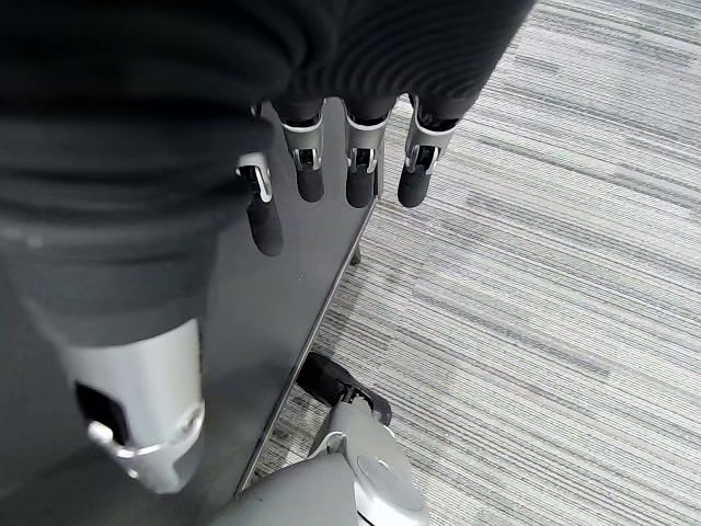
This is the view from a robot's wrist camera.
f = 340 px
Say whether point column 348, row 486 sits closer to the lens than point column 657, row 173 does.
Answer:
Yes
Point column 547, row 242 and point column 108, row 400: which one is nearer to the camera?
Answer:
That's point column 108, row 400.
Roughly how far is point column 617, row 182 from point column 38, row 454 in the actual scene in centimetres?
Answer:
That's roughly 83 cm.
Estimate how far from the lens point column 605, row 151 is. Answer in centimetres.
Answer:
About 64 cm from the camera.
